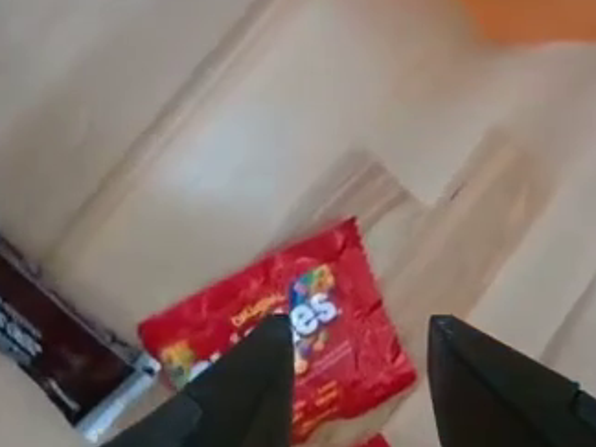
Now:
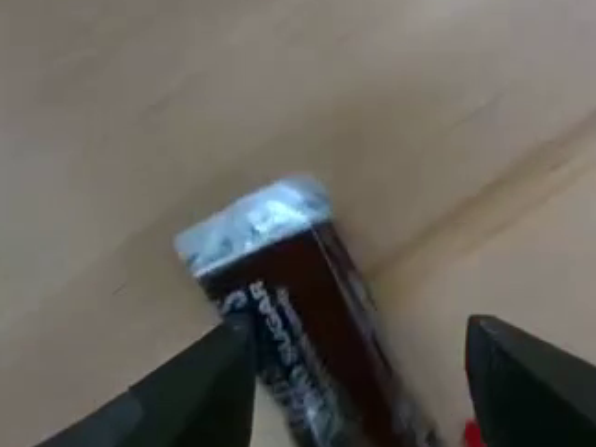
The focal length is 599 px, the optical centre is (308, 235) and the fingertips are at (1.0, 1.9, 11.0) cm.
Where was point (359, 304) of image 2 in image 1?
[36, 274]
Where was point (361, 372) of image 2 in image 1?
[54, 314]
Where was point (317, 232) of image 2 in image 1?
out of view
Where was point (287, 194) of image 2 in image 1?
out of view
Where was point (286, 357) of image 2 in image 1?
out of view
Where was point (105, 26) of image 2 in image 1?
out of view
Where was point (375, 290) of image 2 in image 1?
[48, 266]
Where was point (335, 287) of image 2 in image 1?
[15, 269]
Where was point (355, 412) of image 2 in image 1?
[59, 339]
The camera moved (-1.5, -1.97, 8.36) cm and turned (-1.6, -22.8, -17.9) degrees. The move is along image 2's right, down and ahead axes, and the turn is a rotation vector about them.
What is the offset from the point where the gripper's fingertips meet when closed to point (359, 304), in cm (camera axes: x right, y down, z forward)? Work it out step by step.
Same point in image 1: (36, 274)
Lens distortion: small
With the camera's turn undone = (36, 274) rotated by (1.6, 22.8, 17.9) degrees = (291, 212)
Shift in y = 212 - 304 = -92 px
Pixels from centre = 212 - 235 = -23 px
Depth = (focal length * move down - pixels from centre * move ahead) / shift = (599 * (-1.97) - (-23) * 8.36) / (-92) = (-1180.03 - (-192.28)) / (-92) = -987.75 / (-92) = 10.7 cm
Right of the camera = (x - centre x) * depth / focal length = (359 - 308) * 10.7 / 599 = 0.9 cm
Down from the camera = (y - centre y) * depth / focal length = (304 - 235) * 10.7 / 599 = 1.2 cm
Offset = (right, down, depth) - fingertips = (0.9, 1.2, 10.7) - (1.0, 1.9, 11.0) = (-0.1, -0.7, -0.3) cm
Between the fingers? yes
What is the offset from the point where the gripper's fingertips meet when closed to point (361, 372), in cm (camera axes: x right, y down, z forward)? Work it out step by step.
Same point in image 1: (54, 314)
Lens distortion: small
With the camera's turn undone = (54, 314) rotated by (1.6, 22.8, 17.9) degrees = (295, 252)
Shift in y = 252 - 372 = -120 px
Pixels from centre = 252 - 235 = 17 px
Depth = (focal length * move down - pixels from centre * move ahead) / shift = (599 * (-1.97) - 17 * 8.36) / (-120) = (-1180.03 - 142.12) / (-120) = -1322.15 / (-120) = 11.0 cm
Right of the camera = (x - centre x) * depth / focal length = (361 - 308) * 11.0 / 599 = 1.0 cm
Down from the camera = (y - centre y) * depth / focal length = (372 - 235) * 11.0 / 599 = 2.5 cm
Offset = (right, down, depth) - fingertips = (1.0, 2.5, 11.0) - (1.0, 1.9, 11.0) = (0.0, 0.6, 0.0) cm
Between the fingers? yes
